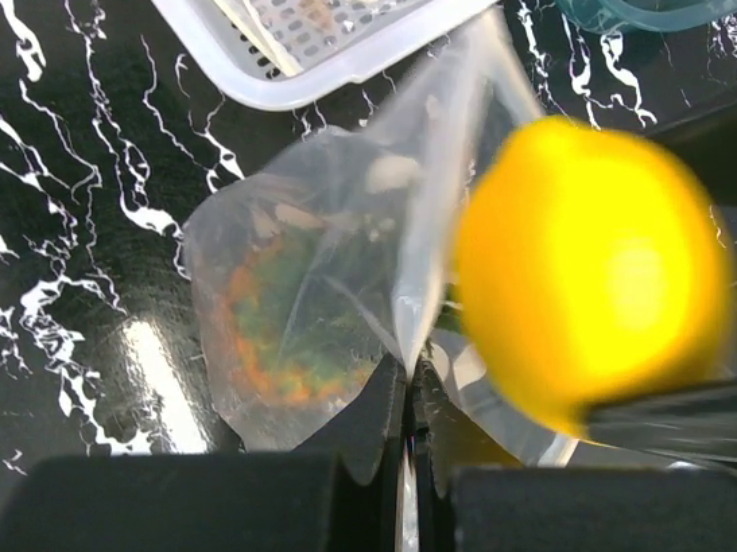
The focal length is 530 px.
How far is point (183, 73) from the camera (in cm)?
34.2
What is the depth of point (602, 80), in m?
0.438
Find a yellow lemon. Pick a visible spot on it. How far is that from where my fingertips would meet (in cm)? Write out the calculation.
Where the fingertips would meet: pixel (411, 366), depth ≈ 14.9 cm
Yellow lemon: pixel (594, 269), depth ≈ 10.5 cm
Forward = object depth - fingertip depth = 10.5 - 14.9 = -4.4 cm
Right of the fingertips ≈ 3.7 cm
Down from the fingertips ≈ -2.5 cm
Straight-line distance = √(forward² + right² + down²) = √((-4.4)² + 3.7² + (-2.5)²) = 6.3 cm
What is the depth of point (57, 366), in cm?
32.4
